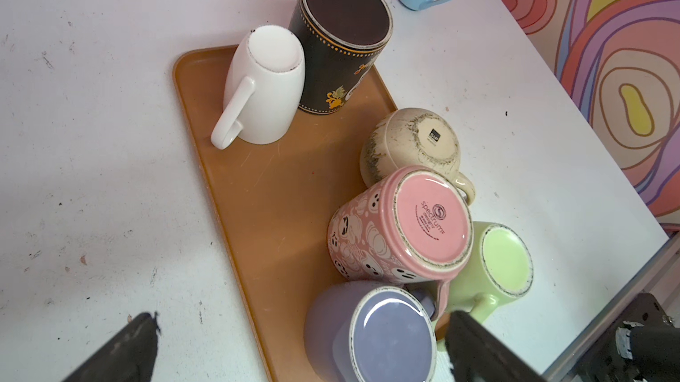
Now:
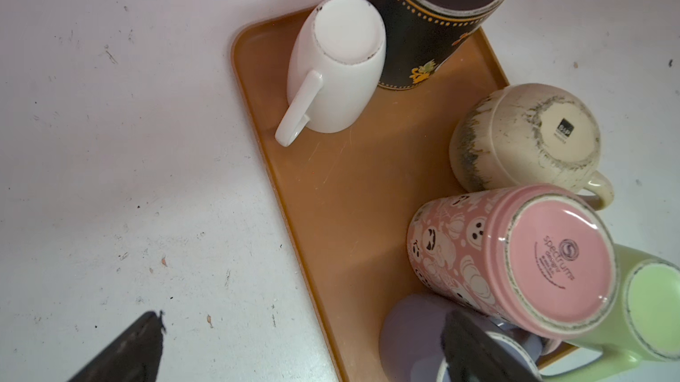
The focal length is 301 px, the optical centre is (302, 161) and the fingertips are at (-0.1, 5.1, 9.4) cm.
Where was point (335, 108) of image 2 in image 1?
[264, 118]
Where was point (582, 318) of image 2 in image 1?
[451, 259]
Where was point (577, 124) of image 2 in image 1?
[442, 133]
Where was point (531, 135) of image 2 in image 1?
[412, 138]
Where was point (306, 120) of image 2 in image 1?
[240, 126]
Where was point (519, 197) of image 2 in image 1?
[402, 172]
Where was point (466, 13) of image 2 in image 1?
[362, 47]
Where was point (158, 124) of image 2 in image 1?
[92, 126]
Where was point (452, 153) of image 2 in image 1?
[361, 163]
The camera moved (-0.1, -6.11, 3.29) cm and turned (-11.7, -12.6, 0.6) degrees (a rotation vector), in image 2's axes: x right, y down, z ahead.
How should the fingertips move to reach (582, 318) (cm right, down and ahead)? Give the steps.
In image 1: (451, 259)
Lens distortion: small
Without the rotation = (451, 259) rotated by (11.7, 12.6, -0.6) degrees = (536, 201)
Disparity in y = 201 − 318 = -117 px
Pixels from centre = 201 − 161 = 40 px
Depth = (focal length × move down − pixels from centre × move ahead) ÷ disparity = (301 × (-6.11) − 40 × 3.29) ÷ (-117) = (-1839.11 − 131.6) ÷ (-117) = -1970.71 ÷ (-117) = 16.8 cm
Right of the camera ≈ 15.7 cm
Down from the camera ≈ 8.3 cm
From the fingertips = (right, down, depth) − fingertips = (15.7, 8.3, 16.8) − (-0.1, 5.1, 9.4) = (15.8, 3.2, 7.4) cm
Between the fingers? no
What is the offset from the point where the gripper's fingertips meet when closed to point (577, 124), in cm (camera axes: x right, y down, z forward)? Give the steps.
In image 1: (442, 133)
Lens distortion: small
Without the rotation = (442, 133) rotated by (11.7, 12.6, -0.6) degrees = (542, 57)
Disparity in y = 57 − 124 = -67 px
Pixels from centre = 57 − 161 = -104 px
Depth = (focal length × move down − pixels from centre × move ahead) ÷ disparity = (301 × (-6.11) − (-104) × 3.29) ÷ (-67) = (-1839.11 − (-342.16)) ÷ (-67) = -1496.95 ÷ (-67) = 22.3 cm
Right of the camera ≈ 20.5 cm
Down from the camera ≈ -2.6 cm
From the fingertips = (right, down, depth) − fingertips = (20.5, -2.6, 22.3) − (-0.1, 5.1, 9.4) = (20.6, -7.7, 12.9) cm
Between the fingers? no
